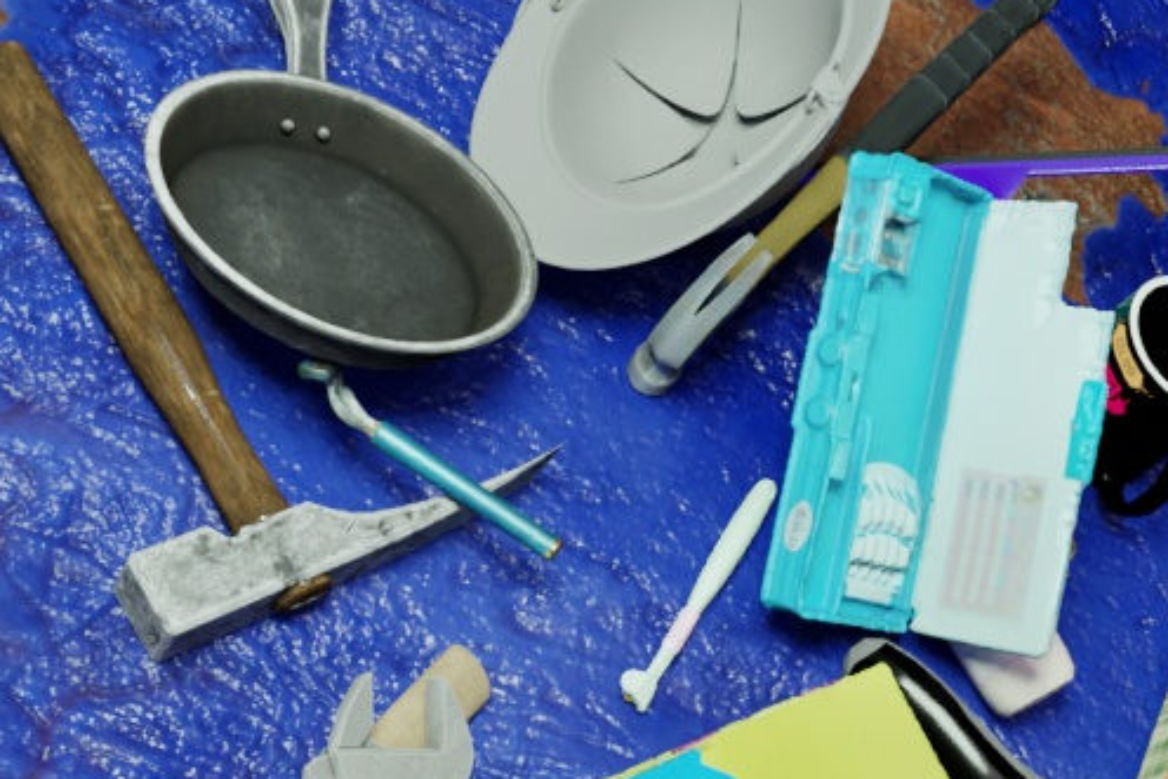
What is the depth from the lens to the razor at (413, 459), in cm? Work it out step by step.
Opposite edges: (299, 364), (552, 558)
Actual size across the line of sight ≈ 14.5 cm
Size in the image = √((552 − 299)² + (558 − 364)²) = 319 px
Focal length ≈ 2160 px
Depth = focal length × actual size ÷ size in the image = 2160 × 14.5 ÷ 319 = 98.2 cm
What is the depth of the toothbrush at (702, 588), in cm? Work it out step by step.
Opposite edges: (768, 478), (628, 702)
Actual size across the line of sight ≈ 13.1 cm
Size in the image = √((768 − 628)² + (702 − 478)²) = 264 px
Depth = focal length × actual size ÷ size in the image = 2160 × 13.1 ÷ 264 = 107.2 cm
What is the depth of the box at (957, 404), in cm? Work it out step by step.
Opposite edges: (961, 178), (862, 630)
Actual size across the line of sight ≈ 22.3 cm
Size in the image = √((961 − 862)² + (630 − 178)²) = 463 px
Depth = focal length × actual size ÷ size in the image = 2160 × 22.3 ÷ 463 = 104.0 cm
